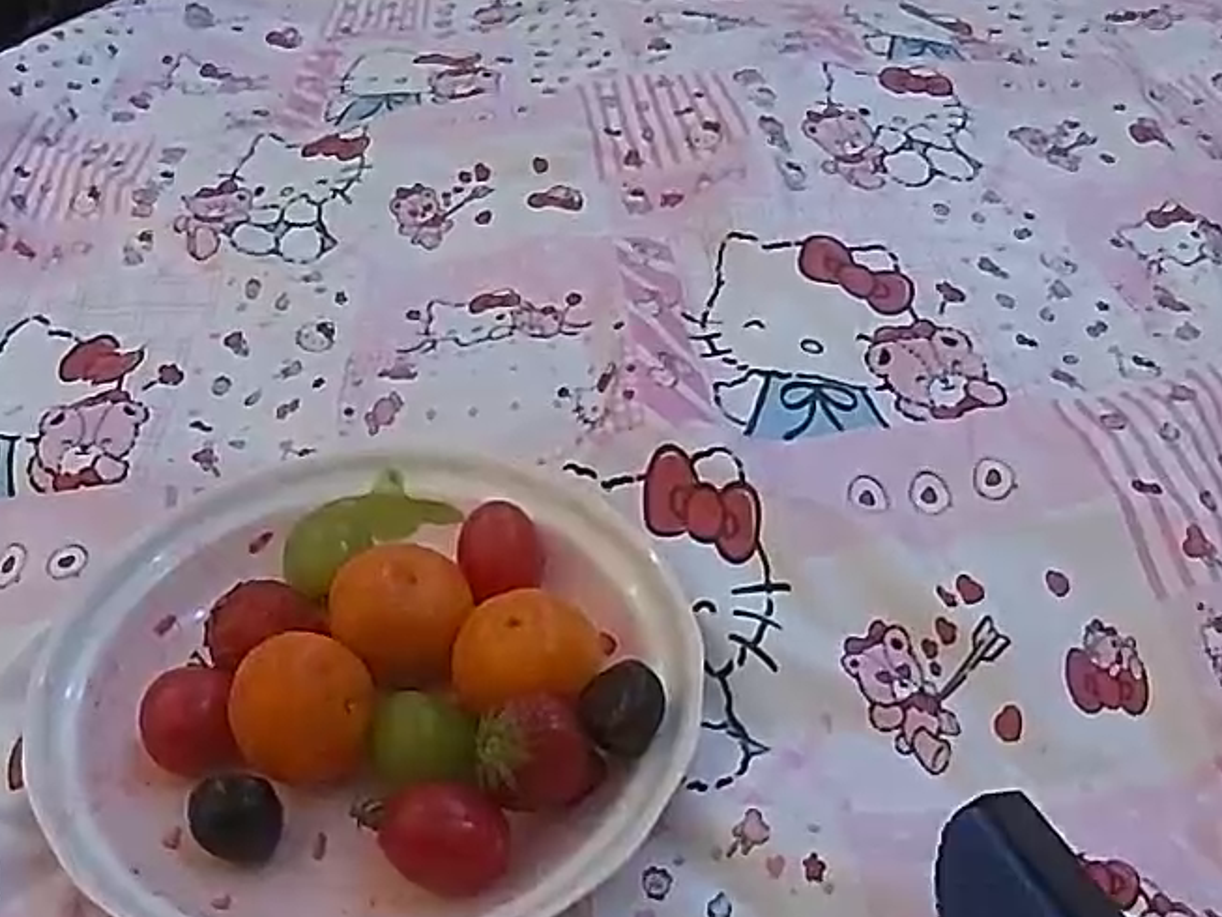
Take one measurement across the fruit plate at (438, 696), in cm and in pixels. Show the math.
True size: about 19.7 cm
Edge pixels: (28, 803), (696, 629)
Size in pixels = sqrt((696 - 28)^2 + (803 - 629)^2) = 690 px
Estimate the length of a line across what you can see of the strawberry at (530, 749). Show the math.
True size: about 3.1 cm
Edge pixels: (505, 703), (561, 807)
Size in pixels = sqrt((561 - 505)^2 + (807 - 703)^2) = 118 px
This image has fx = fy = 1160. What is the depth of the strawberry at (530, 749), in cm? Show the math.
Depth = focal length * true size / size in pixels = 1160 * 3.1 / 118 = 30.5 cm
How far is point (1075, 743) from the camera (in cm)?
28.5
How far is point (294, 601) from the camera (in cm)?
35.1
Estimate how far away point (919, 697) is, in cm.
30.6
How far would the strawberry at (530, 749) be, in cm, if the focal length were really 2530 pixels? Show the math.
Depth = focal length * true size / size in pixels = 2530 * 3.1 / 118 = 66.5 cm
